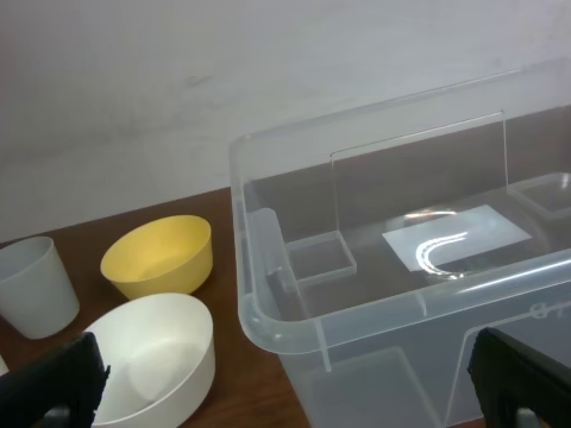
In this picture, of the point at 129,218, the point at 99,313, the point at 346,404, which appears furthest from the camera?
the point at 129,218

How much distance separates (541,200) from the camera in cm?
41.1

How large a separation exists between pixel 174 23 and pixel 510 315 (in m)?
0.529

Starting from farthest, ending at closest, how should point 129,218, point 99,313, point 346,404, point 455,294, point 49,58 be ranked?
point 129,218
point 49,58
point 99,313
point 346,404
point 455,294

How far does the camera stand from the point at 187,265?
0.380 m

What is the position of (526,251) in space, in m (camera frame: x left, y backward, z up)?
(-0.222, -0.349, -0.034)

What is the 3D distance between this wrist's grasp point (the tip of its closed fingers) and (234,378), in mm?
232

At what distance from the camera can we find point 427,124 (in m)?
0.394

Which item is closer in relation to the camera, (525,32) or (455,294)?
(455,294)

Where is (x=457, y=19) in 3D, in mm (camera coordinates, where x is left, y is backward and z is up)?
(-251, -556, 284)

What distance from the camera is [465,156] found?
0.417 m

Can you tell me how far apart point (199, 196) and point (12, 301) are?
0.315 meters

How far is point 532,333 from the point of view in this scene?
19.2 centimetres

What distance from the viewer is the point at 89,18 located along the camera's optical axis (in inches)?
20.28

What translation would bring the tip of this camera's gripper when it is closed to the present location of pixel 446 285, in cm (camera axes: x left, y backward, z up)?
(-6.9, -6.9, 0.3)

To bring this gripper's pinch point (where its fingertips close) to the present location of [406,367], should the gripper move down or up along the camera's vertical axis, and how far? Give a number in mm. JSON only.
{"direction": "down", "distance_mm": 42}

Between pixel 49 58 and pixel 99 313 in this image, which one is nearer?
pixel 99 313

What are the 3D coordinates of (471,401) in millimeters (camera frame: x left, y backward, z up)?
(-106, -215, -106)

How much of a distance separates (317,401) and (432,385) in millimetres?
62

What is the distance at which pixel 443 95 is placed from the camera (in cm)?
38.2

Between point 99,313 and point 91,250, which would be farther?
point 91,250

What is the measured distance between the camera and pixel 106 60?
0.539m

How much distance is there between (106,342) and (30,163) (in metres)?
0.411

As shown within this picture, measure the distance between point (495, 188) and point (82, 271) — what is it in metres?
0.520

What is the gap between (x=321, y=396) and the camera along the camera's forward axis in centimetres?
19.2

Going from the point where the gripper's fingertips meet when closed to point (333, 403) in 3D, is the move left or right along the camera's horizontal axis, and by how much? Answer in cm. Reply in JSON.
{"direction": "right", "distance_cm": 2.4}

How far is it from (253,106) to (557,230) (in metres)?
0.420
